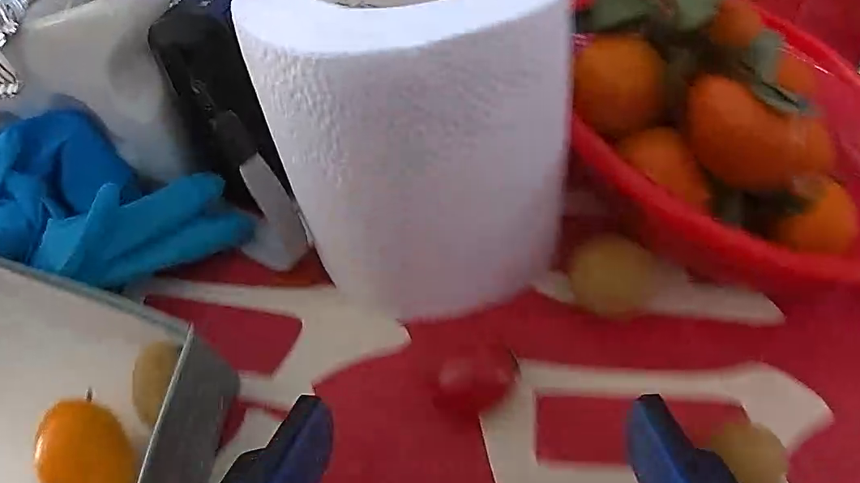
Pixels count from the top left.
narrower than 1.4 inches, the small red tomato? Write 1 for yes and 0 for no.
1
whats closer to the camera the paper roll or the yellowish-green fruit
The paper roll
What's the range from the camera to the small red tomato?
Around 5.1 inches
